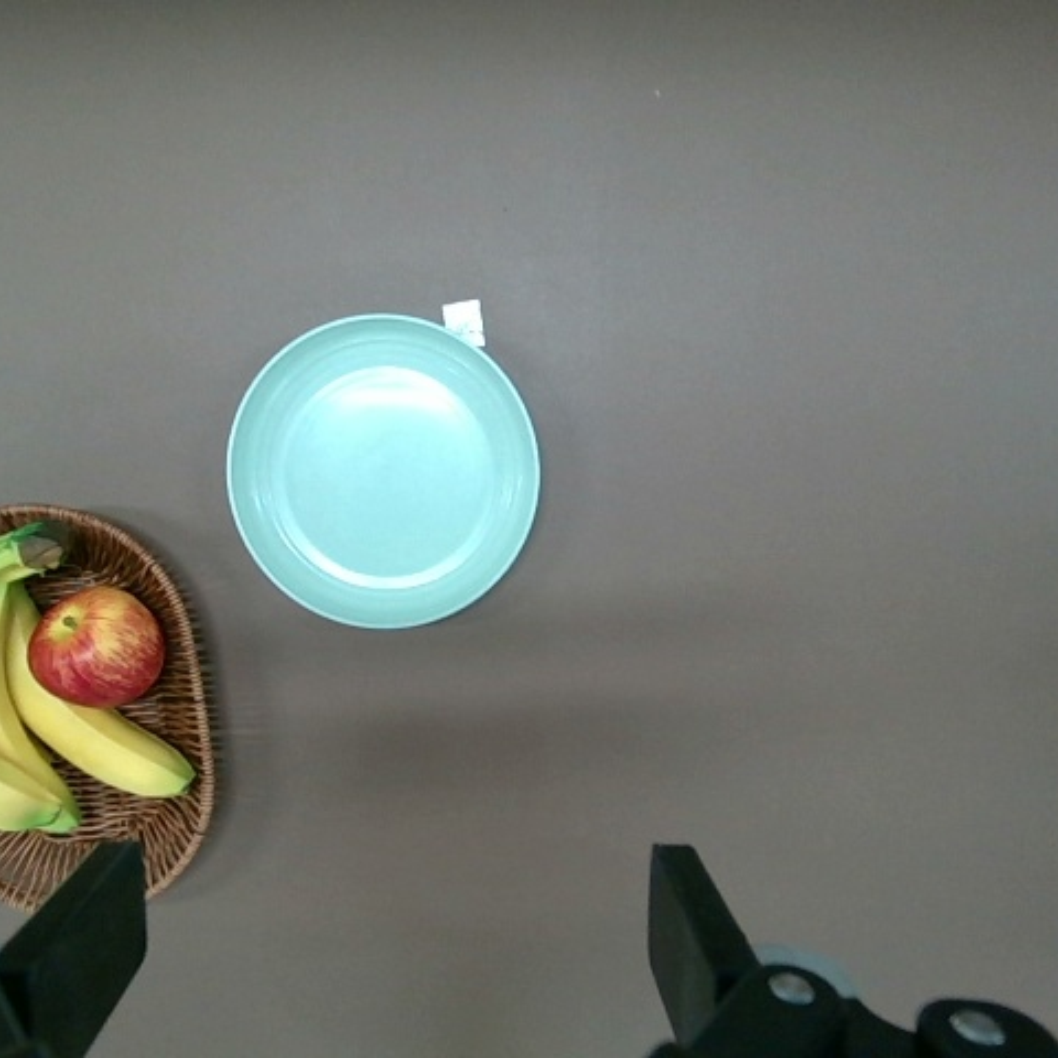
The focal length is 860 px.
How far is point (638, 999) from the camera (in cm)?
59.4
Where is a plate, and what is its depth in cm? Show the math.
Pixel: (382, 450)
Edge pixels: (383, 316), (383, 627)
Size in the image = 627 - 316 = 311 px
Physical size: about 19.7 cm
Depth = focal length * physical size / size in the image = 860 * 19.7 / 311 = 54.5 cm
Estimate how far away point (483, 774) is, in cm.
58.1
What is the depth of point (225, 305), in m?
0.56
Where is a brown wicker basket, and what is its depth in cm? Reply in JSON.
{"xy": [18, 869], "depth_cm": 57.8}
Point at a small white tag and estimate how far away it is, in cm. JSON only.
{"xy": [463, 314], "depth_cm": 55.0}
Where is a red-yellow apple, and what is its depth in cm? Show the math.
Pixel: (98, 644)
Edge pixels: (55, 607), (142, 694)
Size in the image = sqrt((142 - 55)^2 + (694 - 607)^2) = 123 px
Physical size: about 7.5 cm
Depth = focal length * physical size / size in the image = 860 * 7.5 / 123 = 52.4 cm
